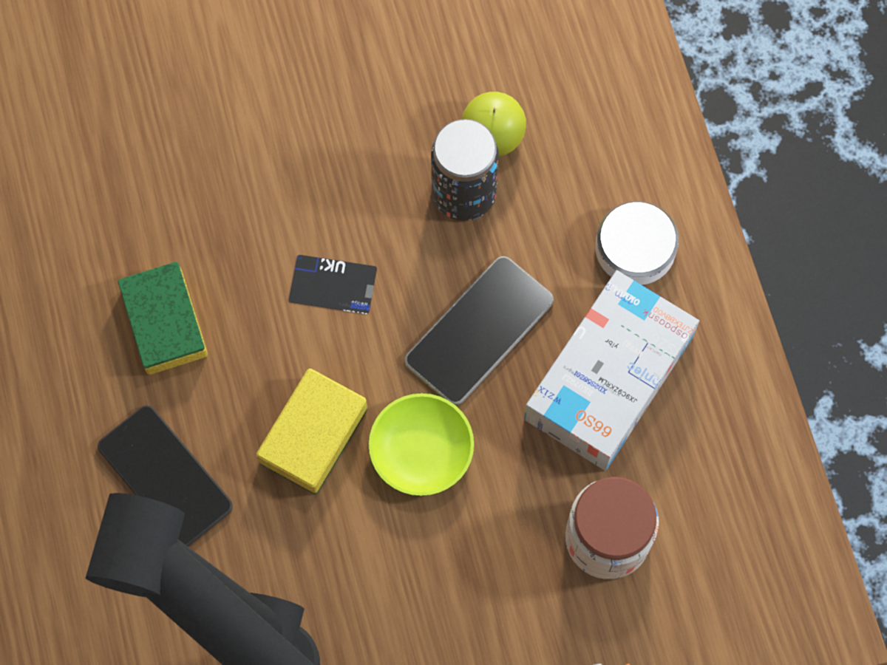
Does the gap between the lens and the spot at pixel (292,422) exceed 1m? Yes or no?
yes
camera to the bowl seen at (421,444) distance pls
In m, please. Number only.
1.95
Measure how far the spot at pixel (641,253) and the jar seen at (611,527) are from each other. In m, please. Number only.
0.31
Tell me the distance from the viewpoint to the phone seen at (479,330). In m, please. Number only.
1.99
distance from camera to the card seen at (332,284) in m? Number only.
2.01
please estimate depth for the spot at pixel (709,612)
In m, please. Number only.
1.90
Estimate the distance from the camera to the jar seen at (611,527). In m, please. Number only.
1.83
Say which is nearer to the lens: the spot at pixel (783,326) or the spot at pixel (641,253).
spot at pixel (641,253)
